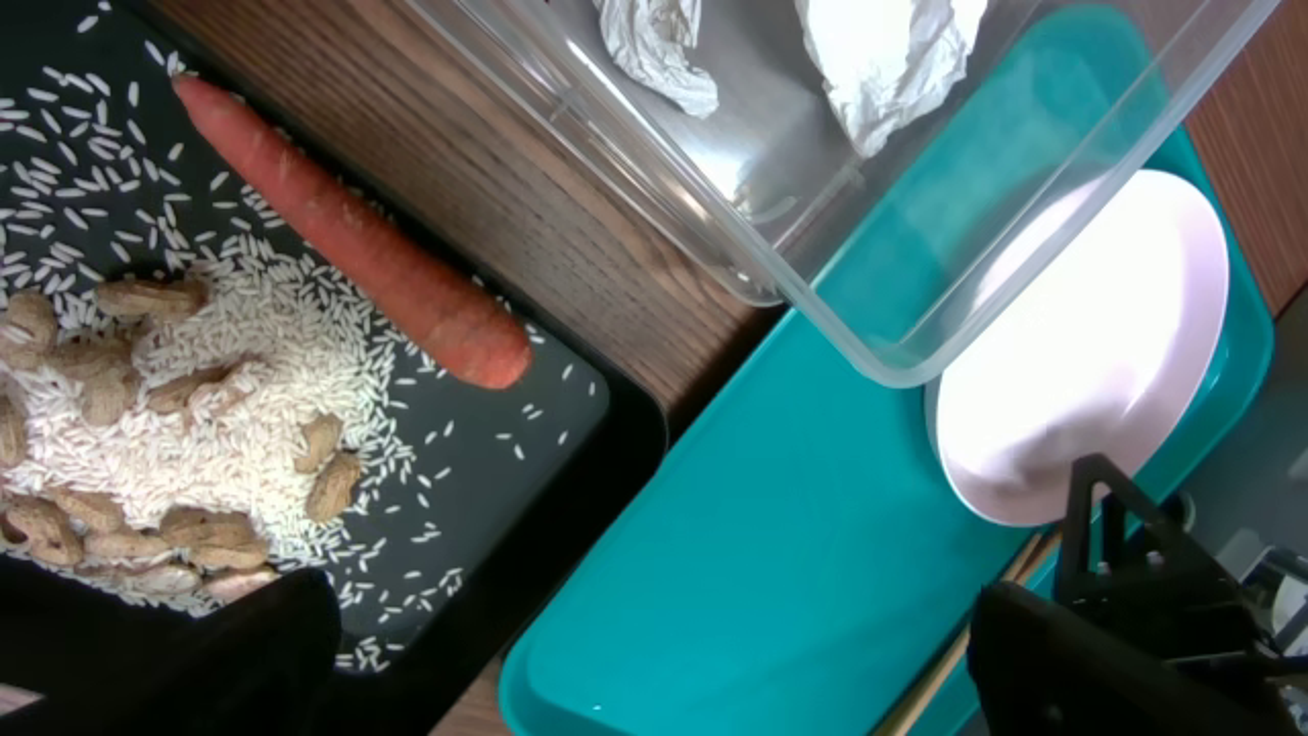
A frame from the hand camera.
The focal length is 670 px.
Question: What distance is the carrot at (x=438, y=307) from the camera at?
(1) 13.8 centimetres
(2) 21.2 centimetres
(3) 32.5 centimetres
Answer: (2)

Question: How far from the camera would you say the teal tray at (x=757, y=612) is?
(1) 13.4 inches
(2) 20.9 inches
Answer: (1)

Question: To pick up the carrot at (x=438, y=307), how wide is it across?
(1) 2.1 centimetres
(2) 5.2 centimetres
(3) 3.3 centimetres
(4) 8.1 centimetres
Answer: (1)

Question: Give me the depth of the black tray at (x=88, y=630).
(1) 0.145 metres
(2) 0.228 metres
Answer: (2)

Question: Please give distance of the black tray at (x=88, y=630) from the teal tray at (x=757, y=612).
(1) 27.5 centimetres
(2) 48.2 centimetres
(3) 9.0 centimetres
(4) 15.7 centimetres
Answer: (1)

